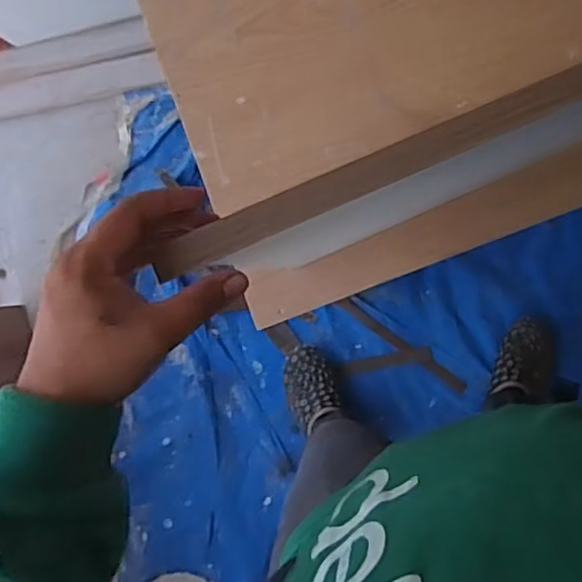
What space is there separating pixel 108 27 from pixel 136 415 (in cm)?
83.9

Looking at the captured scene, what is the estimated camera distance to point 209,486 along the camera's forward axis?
4.584ft

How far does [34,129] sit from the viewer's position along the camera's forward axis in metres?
1.455

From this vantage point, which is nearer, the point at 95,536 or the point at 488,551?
the point at 488,551

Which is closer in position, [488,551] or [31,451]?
[488,551]

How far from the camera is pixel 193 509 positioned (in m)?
1.404

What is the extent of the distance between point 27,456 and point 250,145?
457mm

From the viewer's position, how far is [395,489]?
0.339m

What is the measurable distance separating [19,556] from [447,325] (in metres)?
1.042

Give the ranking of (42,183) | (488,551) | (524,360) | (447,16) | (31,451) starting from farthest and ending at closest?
(42,183), (524,360), (447,16), (31,451), (488,551)

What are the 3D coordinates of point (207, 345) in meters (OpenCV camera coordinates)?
(-0.153, 0.103, 1.382)

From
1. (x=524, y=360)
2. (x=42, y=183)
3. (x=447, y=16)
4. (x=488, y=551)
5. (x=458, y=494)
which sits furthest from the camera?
(x=42, y=183)

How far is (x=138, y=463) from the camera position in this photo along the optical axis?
1.451 metres

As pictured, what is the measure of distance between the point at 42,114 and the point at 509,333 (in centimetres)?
108.2

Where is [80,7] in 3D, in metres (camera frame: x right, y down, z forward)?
(-0.453, -0.635, 1.473)

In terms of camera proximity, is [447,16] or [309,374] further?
[309,374]

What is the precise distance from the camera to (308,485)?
0.717m

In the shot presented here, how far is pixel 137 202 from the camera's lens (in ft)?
1.287

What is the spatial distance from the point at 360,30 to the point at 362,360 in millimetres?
790

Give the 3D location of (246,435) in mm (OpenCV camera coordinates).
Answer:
(-73, 284, 1385)

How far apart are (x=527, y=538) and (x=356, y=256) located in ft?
1.597

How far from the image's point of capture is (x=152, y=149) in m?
1.406

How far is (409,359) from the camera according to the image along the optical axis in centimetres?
132.8
